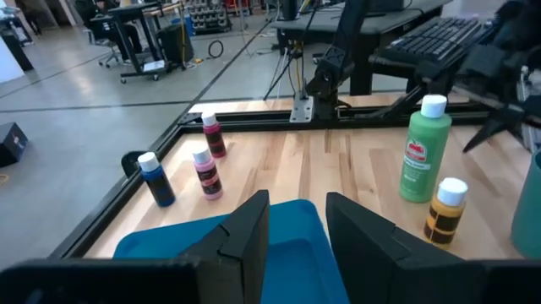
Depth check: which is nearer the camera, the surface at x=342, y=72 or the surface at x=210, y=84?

the surface at x=342, y=72

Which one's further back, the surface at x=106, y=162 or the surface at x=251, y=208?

the surface at x=106, y=162

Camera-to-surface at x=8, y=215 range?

1.9 m

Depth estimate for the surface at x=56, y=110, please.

3.4 m

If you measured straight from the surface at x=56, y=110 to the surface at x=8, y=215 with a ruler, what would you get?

2.0 m

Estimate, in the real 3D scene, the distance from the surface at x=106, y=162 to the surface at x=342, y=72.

2.3 m

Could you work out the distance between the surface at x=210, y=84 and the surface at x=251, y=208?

3.6 m

